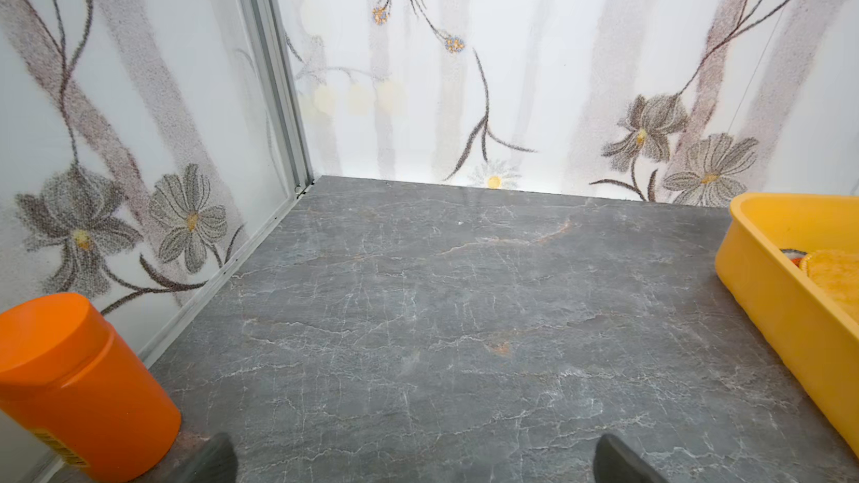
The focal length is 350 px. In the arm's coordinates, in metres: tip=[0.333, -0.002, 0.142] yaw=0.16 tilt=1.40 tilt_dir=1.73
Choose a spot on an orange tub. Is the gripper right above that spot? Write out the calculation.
Orange tub: pixel (68, 386)
Spot straight below the gripper: below the picture
Gap right in the picture ≈ -0.175 m
Gap up in the picture ≈ 0.058 m
Picture right, in the arm's axes = (cos(yaw), sin(yaw)) = (cos(0.16), sin(0.16)) = (0.987, 0.159)
Picture up, in the arm's axes = (-sin(yaw), cos(yaw)) = (-0.159, 0.987)
Move = gap right × picture right + gap up × picture up = -0.175 × (0.987, 0.159) + 0.058 × (-0.159, 0.987) = (-0.182, 0.029) m
Target = tip + move = (0.333, -0.002) + (-0.182, 0.029) = (0.151, 0.027) m
Distance to move = √((-0.182)² + 0.029²) = 0.184 m
Lined up (within 0.02 m)? 0.184 ≥ 0.02, so no
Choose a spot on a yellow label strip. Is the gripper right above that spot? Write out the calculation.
Yellow label strip: pixel (60, 444)
Spot straight below the gripper: below the picture
Gap right in the picture ≈ -0.192 m
Gap up in the picture ≈ 0.047 m
Picture right, in the arm's axes = (cos(yaw), sin(yaw)) = (cos(0.16), sin(0.16)) = (0.987, 0.159)
Picture up, in the arm's axes = (-sin(yaw), cos(yaw)) = (-0.159, 0.987)
Move = gap right × picture right + gap up × picture up = -0.192 × (0.987, 0.159) + 0.047 × (-0.159, 0.987) = (-0.197, 0.016) m
Target = tip + move = (0.333, -0.002) + (-0.197, 0.016) = (0.136, 0.014) m
Distance to move = √((-0.197)² + 0.016²) = 0.198 m
Lined up (within 0.02 m)? 0.198 ≥ 0.02, so no
